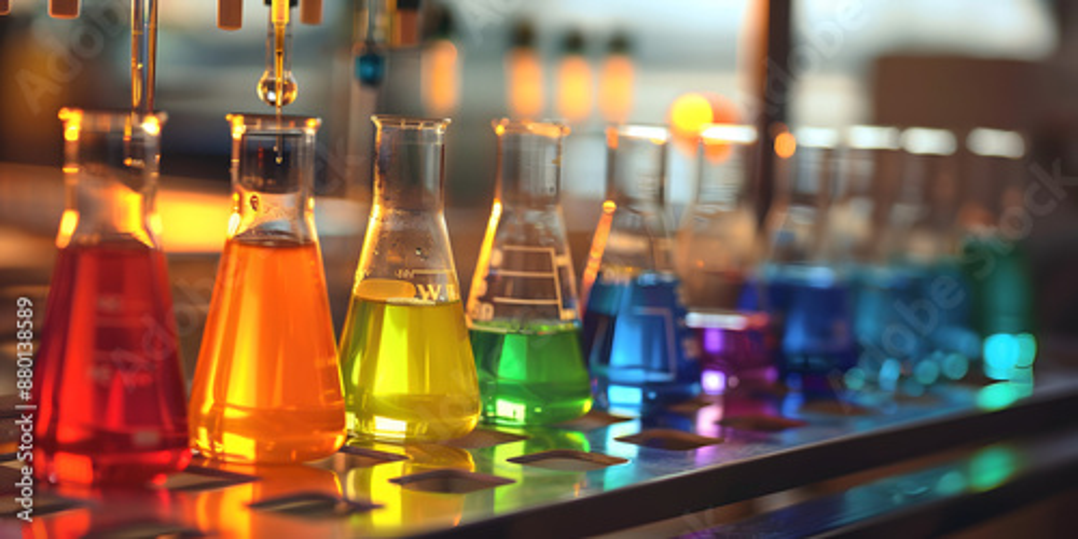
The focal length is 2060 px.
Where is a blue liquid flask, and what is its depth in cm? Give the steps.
Pixel: (637, 283)
Opposite edges: (630, 126), (639, 408)
Size in pixels = √((639 - 630)² + (408 - 126)²) = 282 px
Real size ≈ 13.7 cm
Depth = focal length × real size / size in pixels = 2060 × 13.7 / 282 = 100.1 cm
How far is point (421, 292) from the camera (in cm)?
87.3
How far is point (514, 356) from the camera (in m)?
0.919
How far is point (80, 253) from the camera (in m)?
0.768
